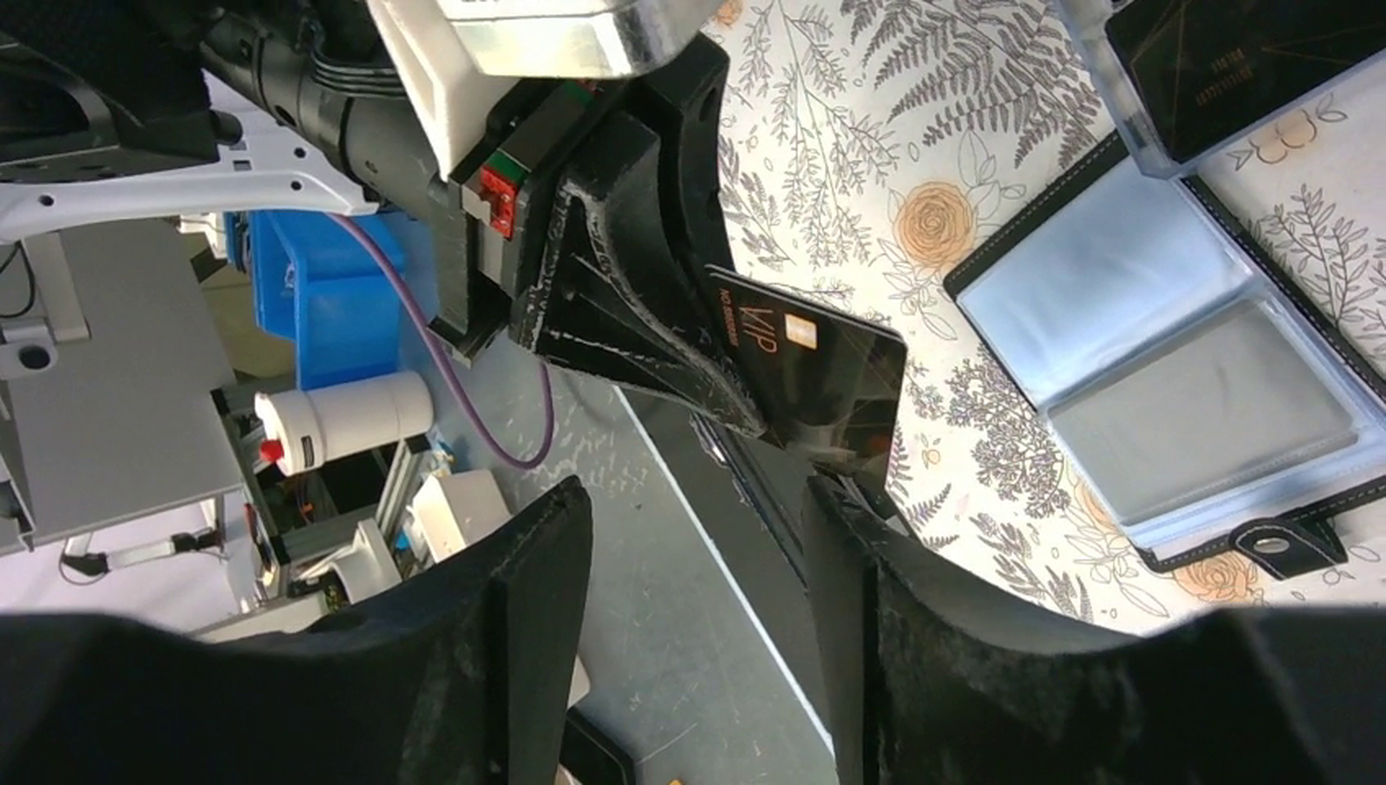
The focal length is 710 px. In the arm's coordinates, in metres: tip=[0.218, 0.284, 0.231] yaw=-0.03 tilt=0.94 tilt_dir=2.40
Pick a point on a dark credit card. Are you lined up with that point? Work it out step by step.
Dark credit card: at (821, 360)
Spot straight below the gripper: (873, 412)
Gap right in the image ≈ -0.011 m
Gap up in the image ≈ 0.014 m
Image right, in the arm's axes = (cos(yaw), sin(yaw)) = (cos(-0.03), sin(-0.03)) = (1.000, -0.030)
Image up, in the arm's axes = (-sin(yaw), cos(yaw)) = (0.030, 1.000)
Move = gap right · image right + gap up · image up = -0.011 · (1.000, -0.030) + 0.014 · (0.030, 1.000) = (-0.011, 0.014) m
Goal = tip + move = (0.218, 0.284) + (-0.011, 0.014) = (0.207, 0.298) m
Length of the move = √((-0.011)² + 0.014²) = 0.018 m
Lined up (within 0.02 m)? 0.018 < 0.02, so yes
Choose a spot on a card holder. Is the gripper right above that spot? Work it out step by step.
Card holder: at (1205, 393)
Spot straight below the gripper: (873, 412)
Gap right in the image ≈ 0.050 m
Gap up in the image ≈ -0.018 m (as if seen from straight overhead; perspective puts the point's pixel above the landing spot)
Image right, in the arm's axes = (cos(yaw), sin(yaw)) = (cos(-0.03), sin(-0.03)) = (1.000, -0.030)
Image up, in the arm's axes = (-sin(yaw), cos(yaw)) = (0.030, 1.000)
Move = gap right · image right + gap up · image up = 0.050 · (1.000, -0.030) + (-0.018) · (0.030, 1.000) = (0.049, -0.019) m
Goal = tip + move = (0.218, 0.284) + (0.049, -0.019) = (0.267, 0.265) m
Length of the move = √(0.049² + (-0.019)²) = 0.053 m
Lined up (within 0.02 m)? 0.053 ≥ 0.02, so no
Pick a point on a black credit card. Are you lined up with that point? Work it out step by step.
Black credit card: at (1225, 58)
Spot straight below the gripper: (873, 412)
Gap right in the image ≈ 0.040 m
Gap up in the image ≈ 0.095 m
Image right, in the arm's axes = (cos(yaw), sin(yaw)) = (cos(-0.03), sin(-0.03)) = (1.000, -0.030)
Image up, in the arm's axes = (-sin(yaw), cos(yaw)) = (0.030, 1.000)
Move = gap right · image right + gap up · image up = 0.040 · (1.000, -0.030) + 0.095 · (0.030, 1.000) = (0.043, 0.094) m
Goal = tip + move = (0.218, 0.284) + (0.043, 0.094) = (0.261, 0.378) m
Length of the move = √(0.043² + 0.094²) = 0.103 m
Lined up (within 0.02 m)? 0.103 ≥ 0.02, so no
